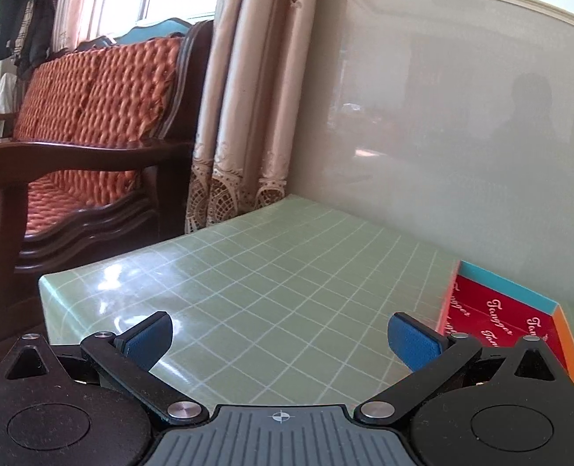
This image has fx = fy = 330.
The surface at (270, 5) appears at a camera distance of 0.541 metres.
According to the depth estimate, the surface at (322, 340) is 0.285 metres from the camera.
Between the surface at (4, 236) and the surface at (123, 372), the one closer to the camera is the surface at (123, 372).
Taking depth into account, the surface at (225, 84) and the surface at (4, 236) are 0.504 metres apart.
